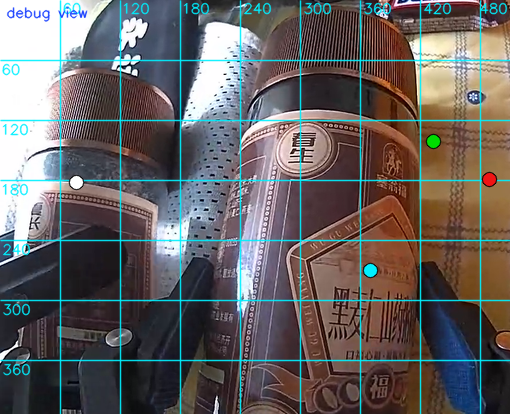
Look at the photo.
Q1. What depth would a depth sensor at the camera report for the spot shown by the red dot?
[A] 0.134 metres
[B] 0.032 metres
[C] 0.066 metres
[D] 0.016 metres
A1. [A] 0.134 metres

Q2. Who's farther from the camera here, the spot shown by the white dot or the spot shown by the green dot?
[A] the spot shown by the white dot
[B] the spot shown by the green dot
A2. [B] the spot shown by the green dot

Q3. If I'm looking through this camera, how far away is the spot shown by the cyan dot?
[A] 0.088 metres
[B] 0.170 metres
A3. [A] 0.088 metres

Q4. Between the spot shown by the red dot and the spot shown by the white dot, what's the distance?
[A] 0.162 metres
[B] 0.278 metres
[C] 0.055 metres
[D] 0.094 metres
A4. [A] 0.162 metres

